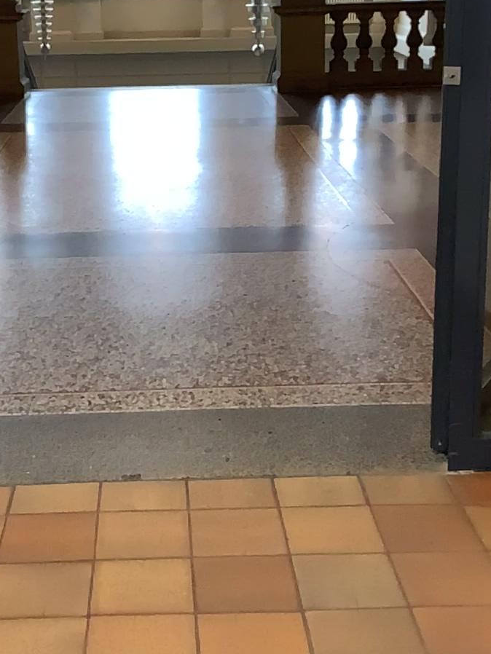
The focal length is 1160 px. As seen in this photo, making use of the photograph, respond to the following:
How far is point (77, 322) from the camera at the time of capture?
15.6 feet

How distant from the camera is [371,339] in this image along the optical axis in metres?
4.62

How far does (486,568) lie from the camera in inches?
118

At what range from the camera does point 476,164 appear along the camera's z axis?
3370 mm

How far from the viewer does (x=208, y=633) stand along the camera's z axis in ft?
8.88

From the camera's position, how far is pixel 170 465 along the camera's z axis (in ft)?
11.6

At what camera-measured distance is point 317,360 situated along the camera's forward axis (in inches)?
173

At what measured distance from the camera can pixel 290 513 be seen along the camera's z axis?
3260 mm

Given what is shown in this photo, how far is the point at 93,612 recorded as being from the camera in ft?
9.15
